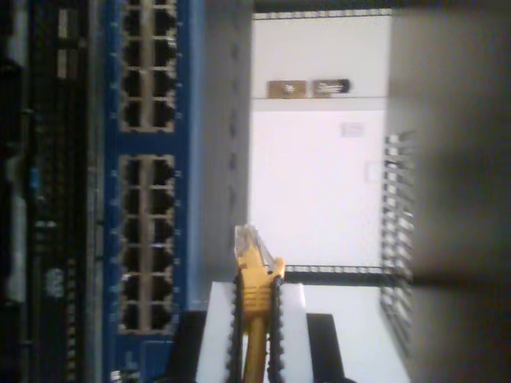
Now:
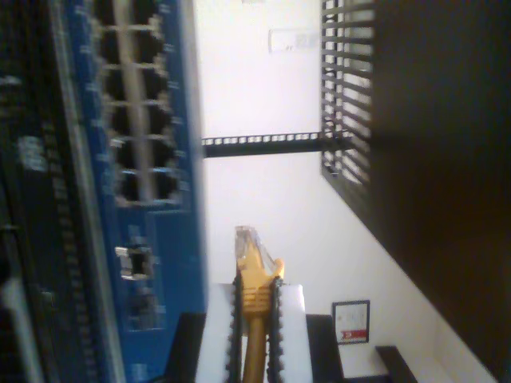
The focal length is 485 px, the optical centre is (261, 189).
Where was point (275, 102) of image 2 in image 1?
[365, 230]
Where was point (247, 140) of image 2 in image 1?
[316, 269]
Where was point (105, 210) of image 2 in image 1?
[110, 335]
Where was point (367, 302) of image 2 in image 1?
out of view
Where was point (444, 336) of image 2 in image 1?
out of view
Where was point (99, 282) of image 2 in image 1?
out of view
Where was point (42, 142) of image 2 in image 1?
[64, 274]
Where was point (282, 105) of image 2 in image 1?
[372, 233]
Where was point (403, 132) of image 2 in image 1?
[432, 279]
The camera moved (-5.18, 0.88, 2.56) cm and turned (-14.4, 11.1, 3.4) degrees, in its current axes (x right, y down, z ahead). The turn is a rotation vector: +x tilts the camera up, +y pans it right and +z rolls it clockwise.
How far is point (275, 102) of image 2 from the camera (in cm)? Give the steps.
Match in image 1: (365, 230)
Lens distortion: small
With the camera's turn undone = (365, 230) rotated by (14.4, -11.1, -3.4) degrees = (268, 104)
Shift in x = 268 - 275 = -7 px, too small to triangulate
Depth ≈ 327.7 cm
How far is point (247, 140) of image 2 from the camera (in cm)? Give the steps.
Match in image 1: (316, 269)
Lens distortion: small
With the camera's turn undone = (316, 269) rotated by (14.4, -11.1, -3.4) degrees = (222, 145)
Shift in x = 222 - 247 = -25 px
Pixels from centre = 222 - 261 = -39 px
Depth = (focal length * move right - pixels from centre * move ahead) / shift = (485 * (-5.18) - (-39) * 2.56) / (-25) = (-2512.3 - (-99.84)) / (-25) = -2412.46 / (-25) = 96.5 cm
